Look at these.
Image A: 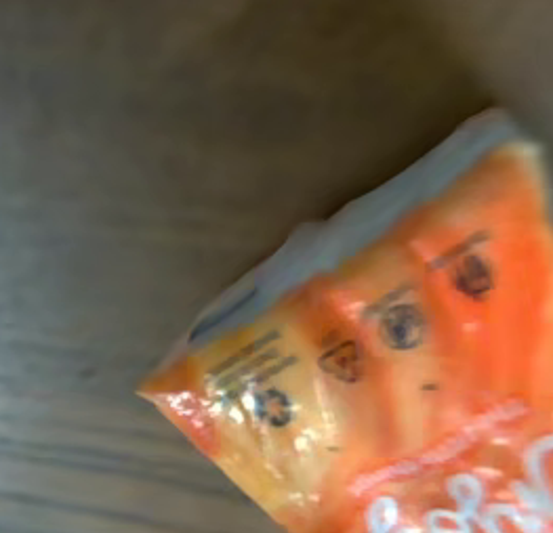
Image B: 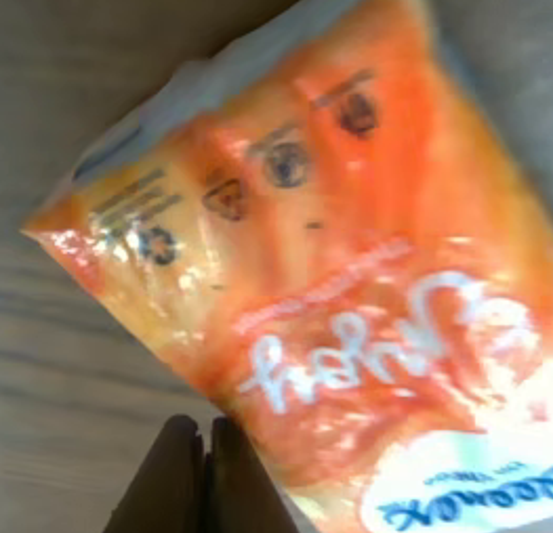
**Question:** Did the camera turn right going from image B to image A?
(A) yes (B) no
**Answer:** (B) no

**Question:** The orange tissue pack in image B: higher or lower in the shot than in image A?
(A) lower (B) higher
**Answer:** (B) higher

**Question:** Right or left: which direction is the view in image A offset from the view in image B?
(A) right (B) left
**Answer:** (B) left

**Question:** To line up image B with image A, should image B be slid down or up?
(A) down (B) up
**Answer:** (A) down

